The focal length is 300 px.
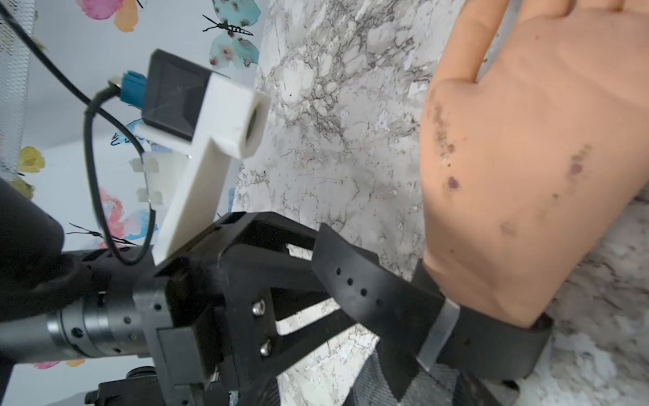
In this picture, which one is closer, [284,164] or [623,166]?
[623,166]

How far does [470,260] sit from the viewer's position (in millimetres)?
110

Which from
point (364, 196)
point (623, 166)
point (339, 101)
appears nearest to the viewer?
point (623, 166)

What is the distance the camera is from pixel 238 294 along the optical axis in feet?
0.44

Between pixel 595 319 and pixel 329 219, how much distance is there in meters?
0.20

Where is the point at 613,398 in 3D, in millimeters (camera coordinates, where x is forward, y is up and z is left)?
(91, -64, -102)

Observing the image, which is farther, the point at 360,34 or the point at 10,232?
the point at 360,34

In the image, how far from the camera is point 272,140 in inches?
17.65

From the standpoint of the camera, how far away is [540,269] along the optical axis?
0.10 m

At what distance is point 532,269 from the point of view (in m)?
0.10

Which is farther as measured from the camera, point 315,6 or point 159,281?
point 315,6

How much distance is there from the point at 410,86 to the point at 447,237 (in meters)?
0.13

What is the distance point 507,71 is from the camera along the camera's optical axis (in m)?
0.11

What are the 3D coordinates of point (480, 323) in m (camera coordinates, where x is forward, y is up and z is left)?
(0.094, -0.038, -0.053)

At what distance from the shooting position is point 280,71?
461 mm

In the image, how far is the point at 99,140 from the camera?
57.0 cm

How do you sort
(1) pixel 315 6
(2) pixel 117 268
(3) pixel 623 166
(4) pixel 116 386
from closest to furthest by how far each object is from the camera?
(3) pixel 623 166
(2) pixel 117 268
(4) pixel 116 386
(1) pixel 315 6

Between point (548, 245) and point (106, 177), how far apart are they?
67.3 cm

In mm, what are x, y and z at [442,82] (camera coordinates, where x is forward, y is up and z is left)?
(128, 48, -52)

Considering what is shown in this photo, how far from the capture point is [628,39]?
87mm

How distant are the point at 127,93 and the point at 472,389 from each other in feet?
0.58

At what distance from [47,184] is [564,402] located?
27.95 inches

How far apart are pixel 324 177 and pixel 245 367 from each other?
0.620 ft
